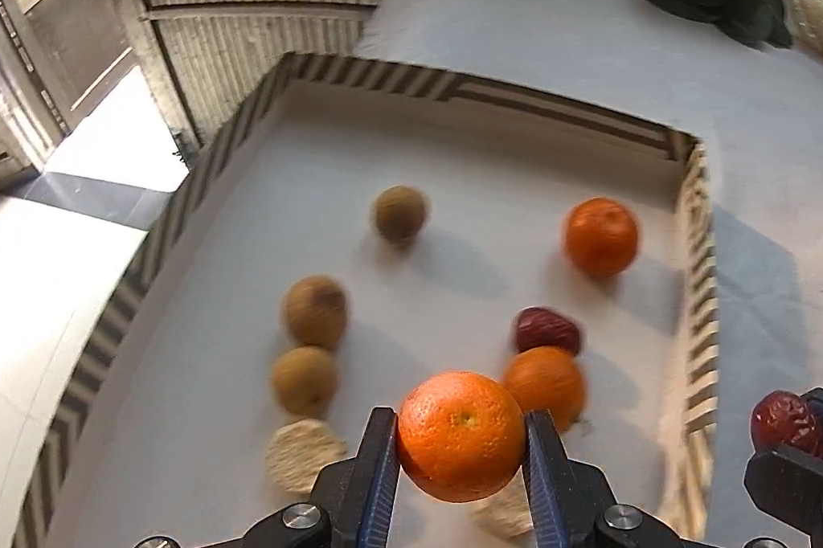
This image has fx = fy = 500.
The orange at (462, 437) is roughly 2.9 cm across.
